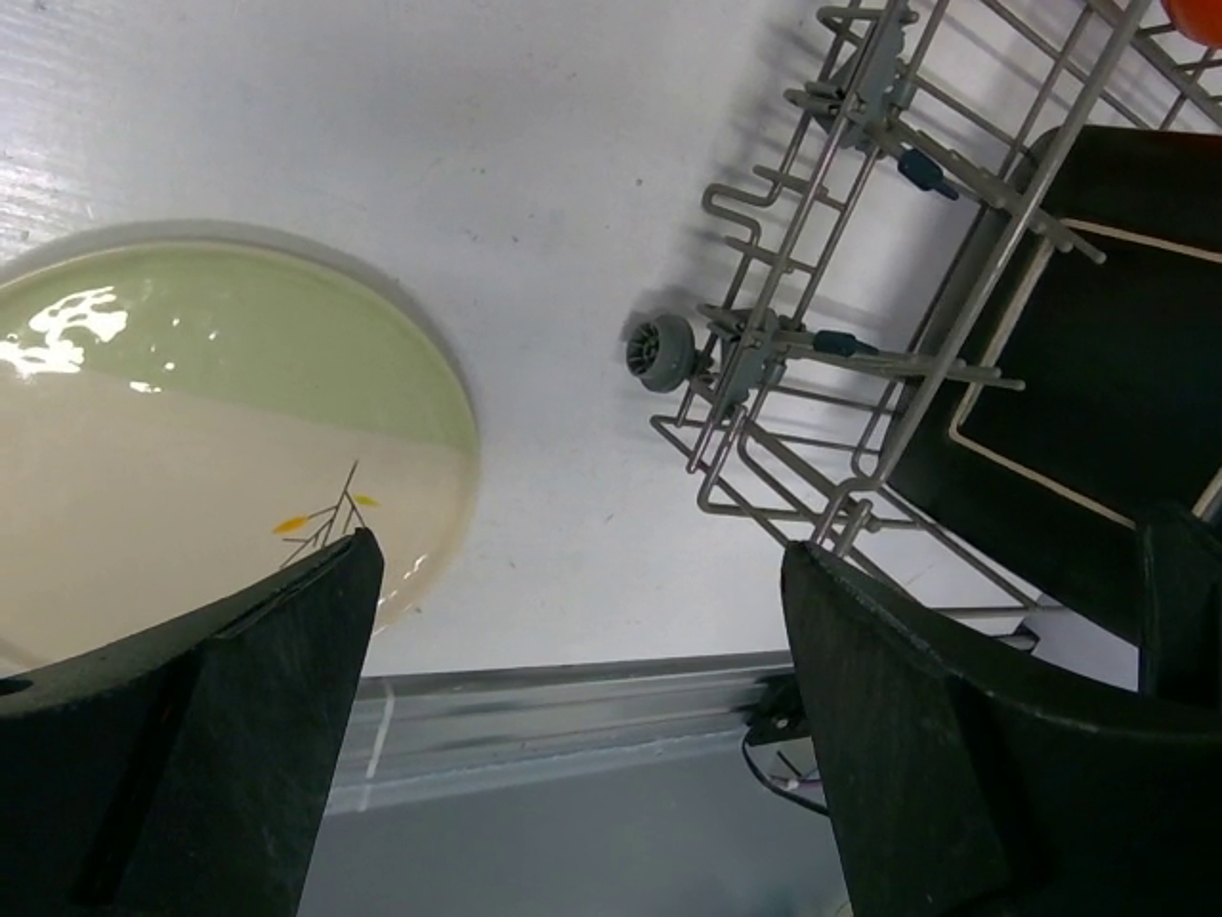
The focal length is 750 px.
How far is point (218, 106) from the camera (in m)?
0.240
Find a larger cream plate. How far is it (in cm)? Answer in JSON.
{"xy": [218, 405], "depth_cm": 28.3}
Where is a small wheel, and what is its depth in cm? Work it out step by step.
Position in the image: (663, 342)
Opposite edges: (661, 316), (661, 392)
Size in pixels = 392 − 316 = 76 px
True size ≈ 3.4 cm
Distance from the camera = focal length × true size / size in pixels = 750 × 3.4 / 76 = 33.6 cm
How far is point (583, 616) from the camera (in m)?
0.447
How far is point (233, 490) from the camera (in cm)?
30.3
